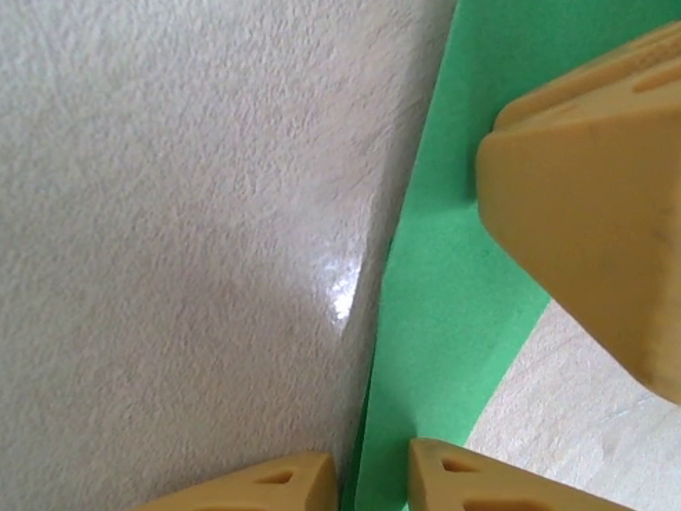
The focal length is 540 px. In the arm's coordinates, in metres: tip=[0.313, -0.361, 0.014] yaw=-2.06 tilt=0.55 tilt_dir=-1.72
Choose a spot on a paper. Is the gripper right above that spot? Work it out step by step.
Paper: at (544, 6)
Where the gripper would land: (360, 463)
Offset right in the picture ≈ 0.031 m
Offset up in the picture ≈ 0.076 m
Picture right, in the arm's axes = (cos(yaw), sin(yaw)) = (cos(-2.06), sin(-2.06)) = (-0.470, -0.883)
Picture up, in the arm's axes = (-sin(yaw), cos(yaw)) = (0.883, -0.470)
Move = offset right · picture right + offset up · picture up = 0.031 · (-0.470, -0.883) + 0.076 · (0.883, -0.470) = (0.053, -0.063) m
Target = tip + move = (0.313, -0.361) + (0.053, -0.063) = (0.366, -0.424) m
Length of the move = √(0.053² + (-0.063)²) = 0.082 m
Lined up (within 0.02 m)? 0.082 ≥ 0.02, so no
